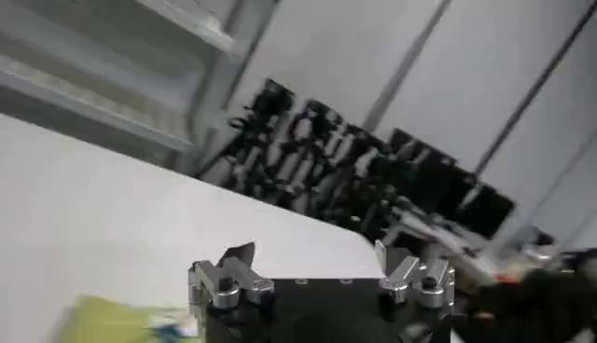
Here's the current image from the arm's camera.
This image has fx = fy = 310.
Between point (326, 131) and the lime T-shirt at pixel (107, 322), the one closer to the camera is the lime T-shirt at pixel (107, 322).
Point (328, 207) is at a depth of 158 centimeters.
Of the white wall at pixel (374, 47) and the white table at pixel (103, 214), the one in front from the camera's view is the white table.
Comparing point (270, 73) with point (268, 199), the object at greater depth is point (270, 73).
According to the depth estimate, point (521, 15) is 219 centimeters from the camera.
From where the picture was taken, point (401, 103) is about 209 centimeters away.
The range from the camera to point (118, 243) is 37 centimeters.
